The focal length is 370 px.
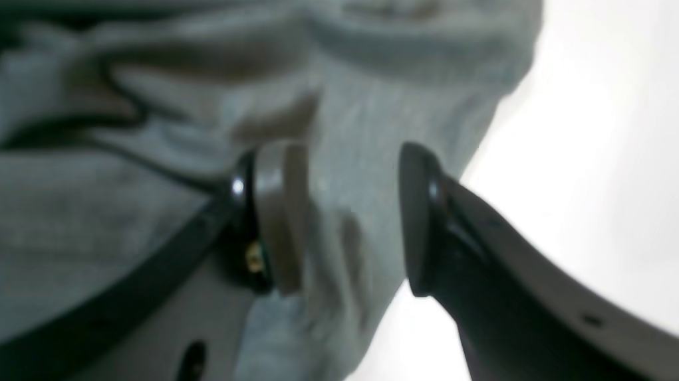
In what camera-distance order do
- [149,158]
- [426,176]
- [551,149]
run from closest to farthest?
[426,176], [149,158], [551,149]

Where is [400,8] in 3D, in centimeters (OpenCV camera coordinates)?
(2.3, -6.8, 13.7)

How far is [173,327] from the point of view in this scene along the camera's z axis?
6.4 cm

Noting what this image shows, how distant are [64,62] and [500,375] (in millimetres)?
147

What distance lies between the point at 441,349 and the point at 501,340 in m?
0.110

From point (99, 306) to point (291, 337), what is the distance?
0.084 metres

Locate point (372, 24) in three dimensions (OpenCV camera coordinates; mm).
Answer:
(12, -60, 133)

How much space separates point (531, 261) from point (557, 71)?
0.141 metres

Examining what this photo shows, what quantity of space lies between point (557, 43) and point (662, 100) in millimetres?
72

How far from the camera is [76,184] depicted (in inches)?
4.64

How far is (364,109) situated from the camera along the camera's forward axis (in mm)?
140

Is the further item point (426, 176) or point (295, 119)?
point (295, 119)

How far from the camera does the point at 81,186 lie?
11.8 cm

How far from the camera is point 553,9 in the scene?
0.545ft

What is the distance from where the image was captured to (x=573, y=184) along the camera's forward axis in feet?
0.573

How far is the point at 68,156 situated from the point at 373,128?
102mm

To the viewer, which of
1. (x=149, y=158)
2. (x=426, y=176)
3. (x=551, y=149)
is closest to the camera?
(x=426, y=176)

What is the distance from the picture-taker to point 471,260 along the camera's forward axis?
74 mm

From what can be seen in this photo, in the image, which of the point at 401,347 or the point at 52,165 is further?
the point at 401,347

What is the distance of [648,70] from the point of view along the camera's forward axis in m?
0.180

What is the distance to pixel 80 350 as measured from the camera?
1.97 inches

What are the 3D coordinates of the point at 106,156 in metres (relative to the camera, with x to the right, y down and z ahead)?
(-0.075, -0.011, 0.121)

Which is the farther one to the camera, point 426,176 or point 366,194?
point 366,194
